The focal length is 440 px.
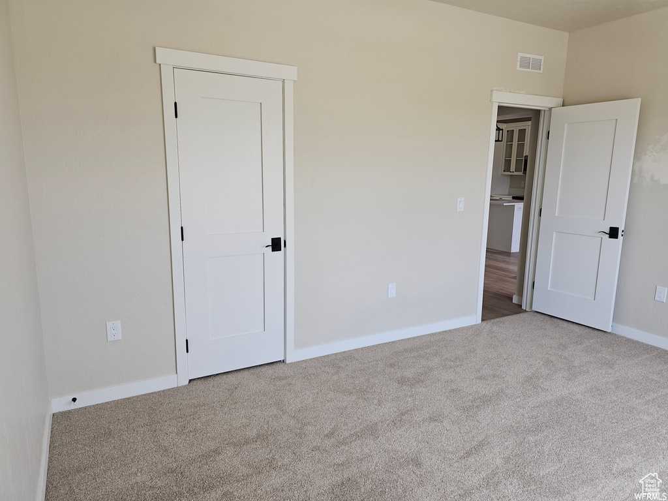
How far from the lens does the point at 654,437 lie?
2.42 m

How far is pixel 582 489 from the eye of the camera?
79.5 inches

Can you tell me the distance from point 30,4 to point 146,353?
6.74 ft

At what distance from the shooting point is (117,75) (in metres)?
2.48

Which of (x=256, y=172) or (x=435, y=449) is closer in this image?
(x=435, y=449)

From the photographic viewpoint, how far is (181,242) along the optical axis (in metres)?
2.81

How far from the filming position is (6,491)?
3.98 ft

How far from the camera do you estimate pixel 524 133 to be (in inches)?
317

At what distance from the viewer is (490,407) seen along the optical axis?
8.89 ft

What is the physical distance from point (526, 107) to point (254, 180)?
2.73 metres

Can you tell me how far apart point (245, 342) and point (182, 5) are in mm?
2216

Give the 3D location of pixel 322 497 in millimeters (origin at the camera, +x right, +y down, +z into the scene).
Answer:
(-51, 1107, 1951)

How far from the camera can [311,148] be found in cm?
313

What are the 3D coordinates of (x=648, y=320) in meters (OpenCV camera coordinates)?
(2.71, 0.61, 3.76)

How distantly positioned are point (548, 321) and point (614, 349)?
2.24 feet

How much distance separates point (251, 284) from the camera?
123 inches

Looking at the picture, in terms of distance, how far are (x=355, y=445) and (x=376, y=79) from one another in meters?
2.53

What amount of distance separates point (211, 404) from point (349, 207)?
1698mm

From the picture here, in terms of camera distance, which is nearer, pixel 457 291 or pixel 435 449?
pixel 435 449

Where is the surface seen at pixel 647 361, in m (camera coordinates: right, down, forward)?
(2.45, 0.87, 3.40)

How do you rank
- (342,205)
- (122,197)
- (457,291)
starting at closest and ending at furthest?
(122,197)
(342,205)
(457,291)

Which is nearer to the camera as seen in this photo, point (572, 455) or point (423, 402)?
point (572, 455)

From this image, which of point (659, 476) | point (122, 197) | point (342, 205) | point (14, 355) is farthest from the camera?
point (342, 205)
